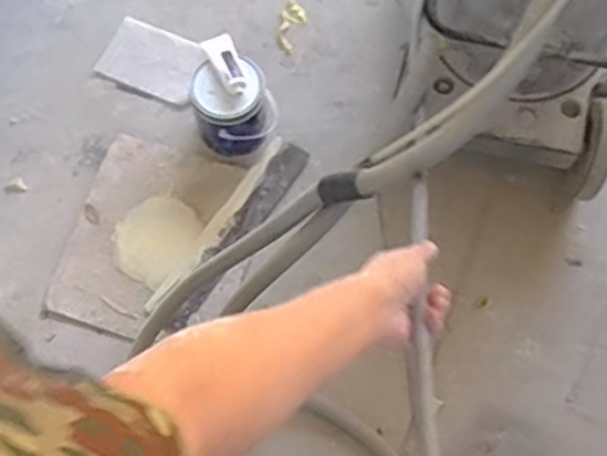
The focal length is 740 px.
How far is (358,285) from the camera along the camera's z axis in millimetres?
567

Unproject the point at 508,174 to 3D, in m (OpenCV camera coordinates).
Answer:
(0.387, -0.100, 1.432)

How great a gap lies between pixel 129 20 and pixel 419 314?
119.4 centimetres

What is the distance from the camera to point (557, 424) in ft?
4.475

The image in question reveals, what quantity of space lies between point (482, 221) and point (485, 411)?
1.169 ft

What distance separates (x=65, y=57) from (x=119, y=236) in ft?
1.447

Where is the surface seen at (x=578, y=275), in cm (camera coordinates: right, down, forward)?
(52.3, 9.1, 143.6)

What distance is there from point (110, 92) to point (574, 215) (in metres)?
0.978

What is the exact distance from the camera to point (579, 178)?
142.3 centimetres

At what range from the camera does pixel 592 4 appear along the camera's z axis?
4.088ft

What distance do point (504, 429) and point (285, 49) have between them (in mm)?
891

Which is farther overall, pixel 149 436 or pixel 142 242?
pixel 142 242

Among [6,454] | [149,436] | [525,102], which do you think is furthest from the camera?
[525,102]

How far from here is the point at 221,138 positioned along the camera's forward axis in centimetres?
144.3

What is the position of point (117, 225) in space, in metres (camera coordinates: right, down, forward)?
(-0.373, -0.005, 1.454)

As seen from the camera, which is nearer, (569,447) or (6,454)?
(6,454)

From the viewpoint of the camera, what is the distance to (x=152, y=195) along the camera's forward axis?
147.7 cm

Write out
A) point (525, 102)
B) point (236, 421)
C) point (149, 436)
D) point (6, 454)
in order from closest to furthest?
point (6, 454) < point (149, 436) < point (236, 421) < point (525, 102)

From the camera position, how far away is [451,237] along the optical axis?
1421mm

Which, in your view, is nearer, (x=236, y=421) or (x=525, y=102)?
(x=236, y=421)

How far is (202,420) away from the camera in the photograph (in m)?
0.394

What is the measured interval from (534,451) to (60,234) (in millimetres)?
992

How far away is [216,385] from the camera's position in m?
0.410
